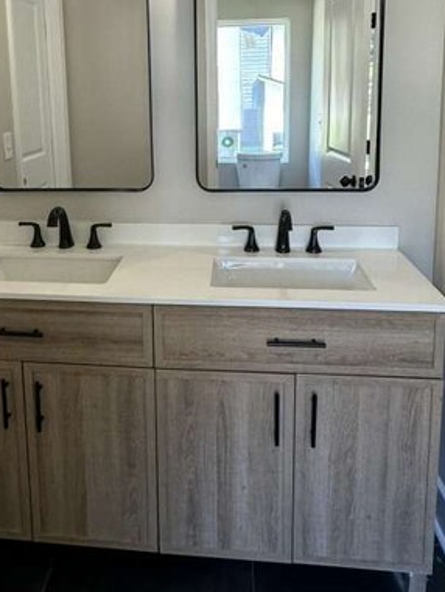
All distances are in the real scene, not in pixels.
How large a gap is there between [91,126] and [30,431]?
1.00 meters

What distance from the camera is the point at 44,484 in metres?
1.76

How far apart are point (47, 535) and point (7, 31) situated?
5.42 feet

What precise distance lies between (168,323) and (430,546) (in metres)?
0.94

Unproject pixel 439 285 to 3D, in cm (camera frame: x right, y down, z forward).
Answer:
(74, -7, 196)

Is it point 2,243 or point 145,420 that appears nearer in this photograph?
point 145,420

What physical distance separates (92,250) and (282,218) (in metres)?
0.68

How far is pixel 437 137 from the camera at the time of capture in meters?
1.83

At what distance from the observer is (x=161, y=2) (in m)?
1.66

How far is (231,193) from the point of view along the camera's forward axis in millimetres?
1910

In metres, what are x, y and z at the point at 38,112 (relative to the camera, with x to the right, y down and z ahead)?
(-0.68, -0.67, 1.82)

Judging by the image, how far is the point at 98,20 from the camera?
168cm

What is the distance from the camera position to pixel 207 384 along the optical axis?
1624 mm

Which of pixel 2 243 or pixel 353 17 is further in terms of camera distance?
pixel 2 243

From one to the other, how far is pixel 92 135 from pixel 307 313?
970mm

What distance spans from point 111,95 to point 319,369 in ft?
3.68

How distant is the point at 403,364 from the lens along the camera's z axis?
1580 millimetres

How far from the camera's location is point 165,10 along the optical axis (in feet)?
5.49

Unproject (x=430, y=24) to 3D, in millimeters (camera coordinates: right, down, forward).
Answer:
(695, -913, 1686)

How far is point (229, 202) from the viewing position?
193 cm

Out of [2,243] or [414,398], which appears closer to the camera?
[414,398]
